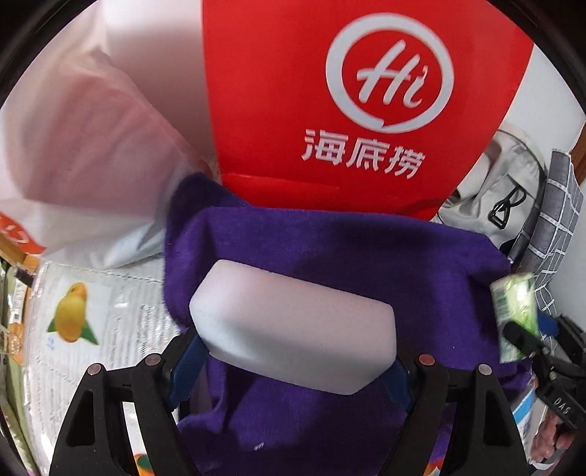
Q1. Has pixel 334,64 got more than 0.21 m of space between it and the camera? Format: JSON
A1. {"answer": false}

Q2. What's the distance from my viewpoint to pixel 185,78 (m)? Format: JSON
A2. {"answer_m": 0.158}

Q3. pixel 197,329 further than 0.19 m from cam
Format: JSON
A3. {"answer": false}

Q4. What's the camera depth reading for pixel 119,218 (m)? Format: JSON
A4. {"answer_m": 0.124}

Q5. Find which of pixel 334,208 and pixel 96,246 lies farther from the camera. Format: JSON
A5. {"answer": "pixel 334,208"}

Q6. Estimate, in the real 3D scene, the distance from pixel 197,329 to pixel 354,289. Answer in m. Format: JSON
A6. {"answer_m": 0.140}

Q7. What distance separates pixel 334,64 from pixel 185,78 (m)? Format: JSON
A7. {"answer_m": 0.164}

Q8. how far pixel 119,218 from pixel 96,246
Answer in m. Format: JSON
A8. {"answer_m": 0.036}

